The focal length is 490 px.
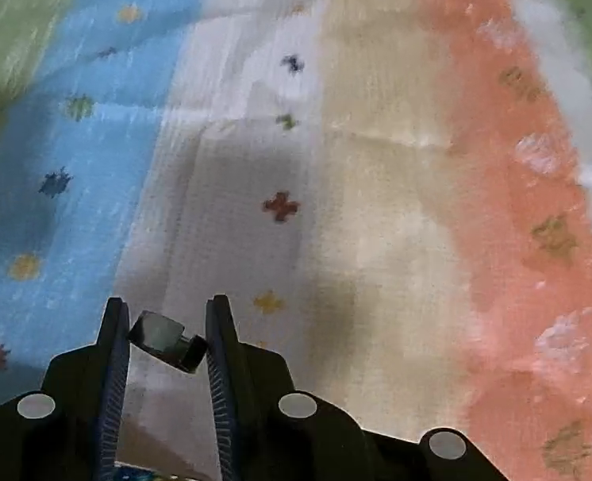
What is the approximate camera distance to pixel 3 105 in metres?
0.30

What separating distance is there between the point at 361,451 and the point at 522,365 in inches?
9.13

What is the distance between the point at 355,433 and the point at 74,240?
234 millimetres

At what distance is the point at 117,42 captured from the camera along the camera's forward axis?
1.116 feet

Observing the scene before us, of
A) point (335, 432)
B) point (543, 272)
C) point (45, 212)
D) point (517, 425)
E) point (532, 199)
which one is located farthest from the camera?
point (532, 199)

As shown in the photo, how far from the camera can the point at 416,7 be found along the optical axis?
397 mm

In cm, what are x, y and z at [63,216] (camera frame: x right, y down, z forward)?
(-13.9, -1.3, 26.9)

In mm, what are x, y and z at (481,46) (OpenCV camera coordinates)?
(170, -160, 383)

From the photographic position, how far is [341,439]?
0.247 ft

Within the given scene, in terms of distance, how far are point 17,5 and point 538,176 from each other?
459 mm

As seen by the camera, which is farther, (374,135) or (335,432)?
(374,135)

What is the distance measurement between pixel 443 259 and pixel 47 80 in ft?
0.99

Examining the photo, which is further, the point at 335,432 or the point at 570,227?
the point at 570,227

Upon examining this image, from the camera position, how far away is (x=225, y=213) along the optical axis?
0.920ft

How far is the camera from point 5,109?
30.0cm

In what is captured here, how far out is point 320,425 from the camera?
0.08 metres

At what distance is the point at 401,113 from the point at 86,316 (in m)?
0.24

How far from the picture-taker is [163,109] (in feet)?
1.02

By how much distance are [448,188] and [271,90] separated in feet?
0.45

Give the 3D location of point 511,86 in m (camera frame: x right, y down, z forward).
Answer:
(0.184, -0.118, 0.363)

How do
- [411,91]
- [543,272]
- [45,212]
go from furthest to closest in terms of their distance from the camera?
[411,91], [543,272], [45,212]

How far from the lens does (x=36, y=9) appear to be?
350 mm
